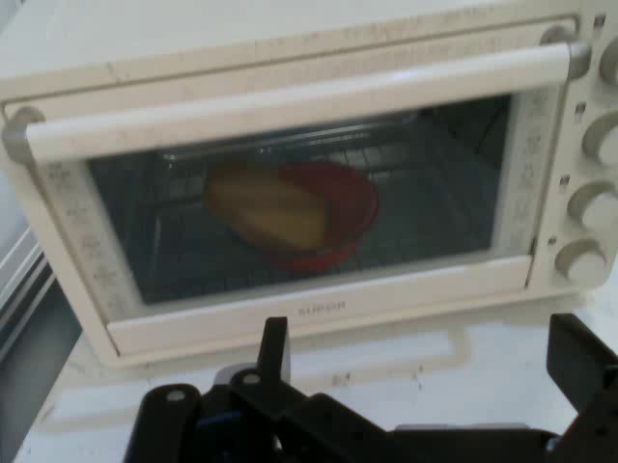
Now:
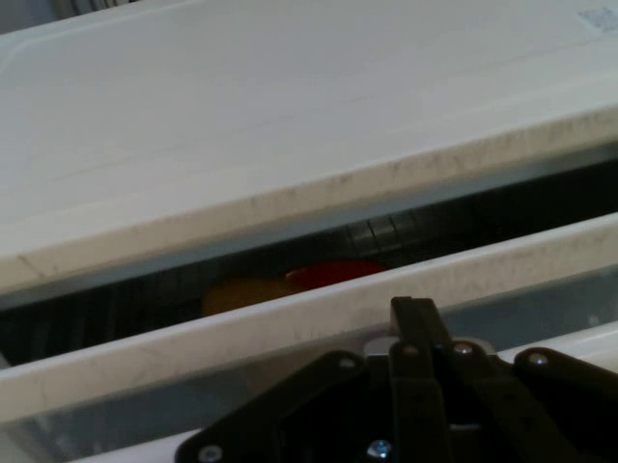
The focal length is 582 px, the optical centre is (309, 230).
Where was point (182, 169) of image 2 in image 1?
[211, 28]
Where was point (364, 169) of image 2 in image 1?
[327, 30]
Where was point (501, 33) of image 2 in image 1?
out of view
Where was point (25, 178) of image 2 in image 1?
[105, 31]
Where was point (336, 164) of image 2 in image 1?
[310, 27]
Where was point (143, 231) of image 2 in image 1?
[185, 57]
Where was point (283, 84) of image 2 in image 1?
out of view
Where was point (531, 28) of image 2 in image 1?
out of view
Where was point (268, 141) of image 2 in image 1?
[269, 16]
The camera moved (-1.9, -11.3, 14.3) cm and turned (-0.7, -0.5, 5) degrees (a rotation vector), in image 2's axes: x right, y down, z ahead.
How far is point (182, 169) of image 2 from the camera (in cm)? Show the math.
Match in image 1: (211, 28)
Lens distortion: small
Without the rotation = (211, 28) rotated by (0.7, 0.5, -5) degrees = (198, 29)
Shift in y = 29 - 169 = -140 px
Pixels from centre = 29 - 230 = -201 px
Depth = (focal length · move down - pixels from centre · move ahead) / shift = (582 · (-11.3) - (-201) · 14.3) / (-140) = (-6576.6 - (-2874.3)) / (-140) = -3702.3 / (-140) = 26.4 cm
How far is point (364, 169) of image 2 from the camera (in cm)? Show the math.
Match in image 1: (327, 30)
Lens distortion: small
Without the rotation = (327, 30) rotated by (0.7, 0.5, -5) degrees = (314, 21)
Shift in y = 21 - 169 = -148 px
Pixels from centre = 21 - 230 = -209 px
Depth = (focal length · move down - pixels from centre · move ahead) / shift = (582 · (-11.3) - (-209) · 14.3) / (-148) = (-6576.6 - (-2988.7)) / (-148) = -3587.9 / (-148) = 24.2 cm
